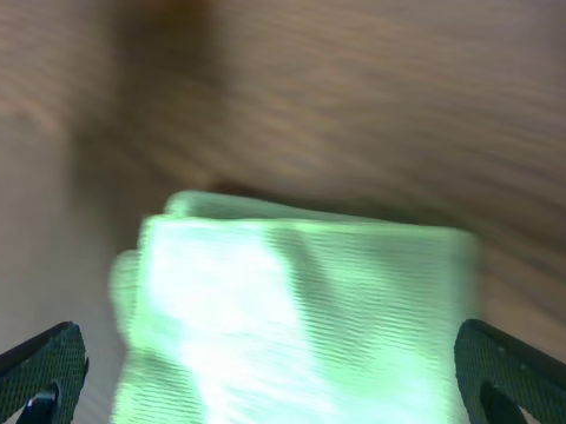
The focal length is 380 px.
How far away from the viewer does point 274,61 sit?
23.3 centimetres

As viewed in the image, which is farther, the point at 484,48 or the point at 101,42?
the point at 101,42

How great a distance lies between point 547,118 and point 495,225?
5.9 cm

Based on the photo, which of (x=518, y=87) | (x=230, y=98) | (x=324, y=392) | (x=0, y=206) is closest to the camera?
(x=324, y=392)

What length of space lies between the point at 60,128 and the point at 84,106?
24 mm

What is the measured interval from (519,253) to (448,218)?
3.4cm

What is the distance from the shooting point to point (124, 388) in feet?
0.547

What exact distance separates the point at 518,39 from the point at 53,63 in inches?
11.98

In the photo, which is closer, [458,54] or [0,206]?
[458,54]

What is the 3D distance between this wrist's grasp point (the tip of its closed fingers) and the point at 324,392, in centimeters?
7.5

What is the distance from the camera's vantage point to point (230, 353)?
16.3cm

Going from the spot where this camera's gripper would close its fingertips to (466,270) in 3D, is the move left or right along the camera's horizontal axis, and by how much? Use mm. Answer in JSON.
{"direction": "right", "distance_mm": 93}

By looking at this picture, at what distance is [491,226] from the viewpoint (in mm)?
189

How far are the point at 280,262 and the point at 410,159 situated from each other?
9.5cm

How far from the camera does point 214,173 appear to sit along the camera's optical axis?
229 mm

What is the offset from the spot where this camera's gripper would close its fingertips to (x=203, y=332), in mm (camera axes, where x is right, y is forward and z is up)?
(-30, 70, -18)

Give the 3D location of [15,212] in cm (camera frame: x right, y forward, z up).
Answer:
(-18.9, 26.0, 0.0)

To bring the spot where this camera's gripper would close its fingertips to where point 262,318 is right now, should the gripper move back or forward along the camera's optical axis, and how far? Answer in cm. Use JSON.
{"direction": "forward", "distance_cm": 6.4}

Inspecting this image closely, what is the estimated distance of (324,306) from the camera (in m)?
0.159

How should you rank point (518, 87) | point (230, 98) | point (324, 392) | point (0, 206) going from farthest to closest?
point (0, 206) → point (230, 98) → point (518, 87) → point (324, 392)

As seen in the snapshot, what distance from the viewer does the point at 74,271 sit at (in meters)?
0.240

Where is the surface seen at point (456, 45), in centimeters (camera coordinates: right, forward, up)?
(9.3, 20.8, 9.0)

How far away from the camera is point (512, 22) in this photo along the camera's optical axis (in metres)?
0.203

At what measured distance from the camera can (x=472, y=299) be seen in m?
0.185

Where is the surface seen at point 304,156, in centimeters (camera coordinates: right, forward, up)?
(1.2, 21.8, 3.2)

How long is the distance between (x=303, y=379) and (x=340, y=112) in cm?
14.1

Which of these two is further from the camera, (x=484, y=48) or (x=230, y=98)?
(x=230, y=98)
